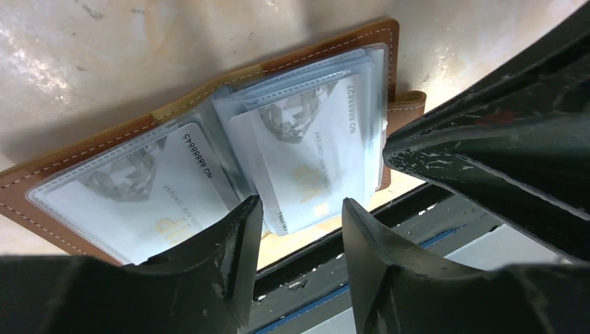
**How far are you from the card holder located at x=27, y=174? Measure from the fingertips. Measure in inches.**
Roughly 4.1 inches.

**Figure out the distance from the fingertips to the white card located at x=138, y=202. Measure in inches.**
The gap is 2.8 inches.

